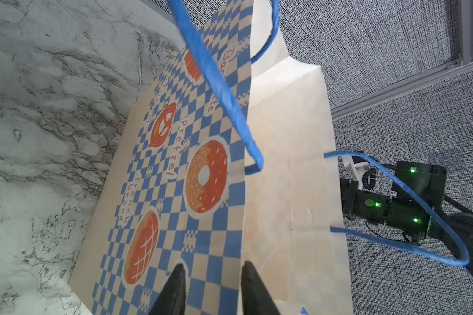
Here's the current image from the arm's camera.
fingertips to the paper bag near (175, 196) along approach axis:
0.043m
lateral correction for the paper bag near (175, 196):
Left
